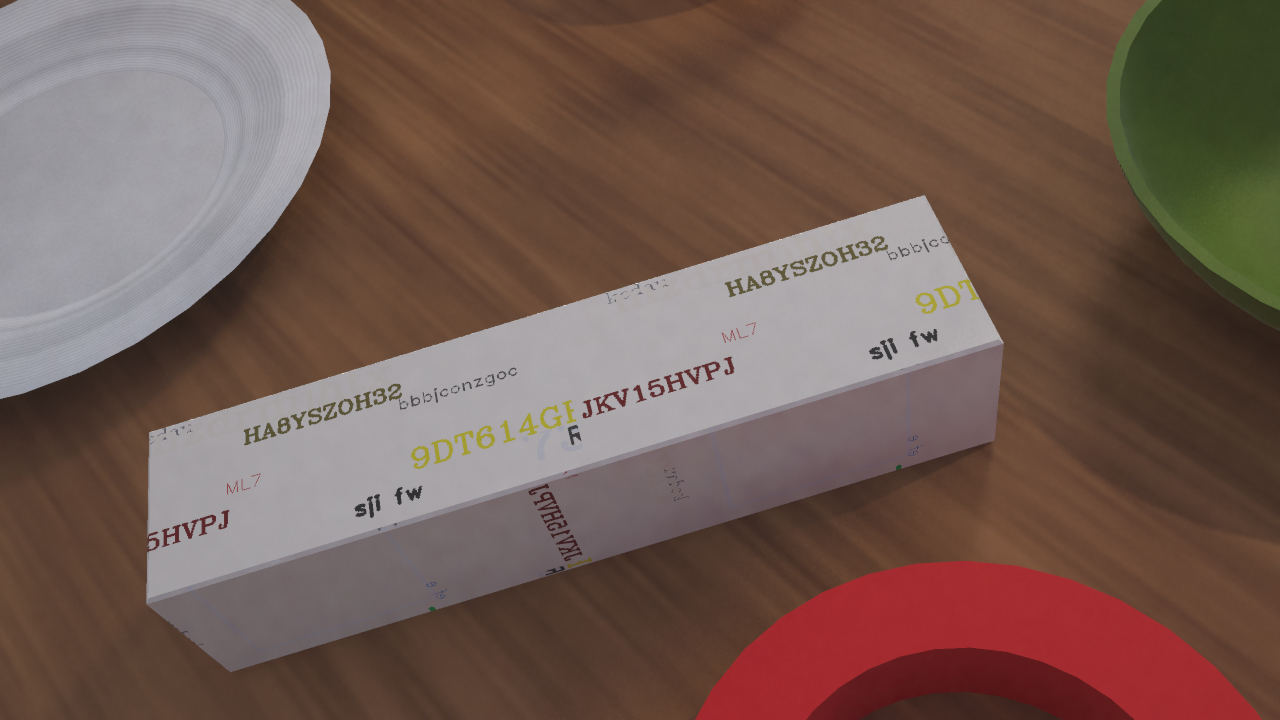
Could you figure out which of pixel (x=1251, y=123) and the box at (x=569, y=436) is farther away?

pixel (x=1251, y=123)

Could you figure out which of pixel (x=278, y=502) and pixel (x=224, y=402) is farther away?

pixel (x=224, y=402)

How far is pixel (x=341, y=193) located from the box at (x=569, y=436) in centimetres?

15.3

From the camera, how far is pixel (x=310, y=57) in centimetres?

38.8

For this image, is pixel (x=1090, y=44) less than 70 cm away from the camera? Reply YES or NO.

YES

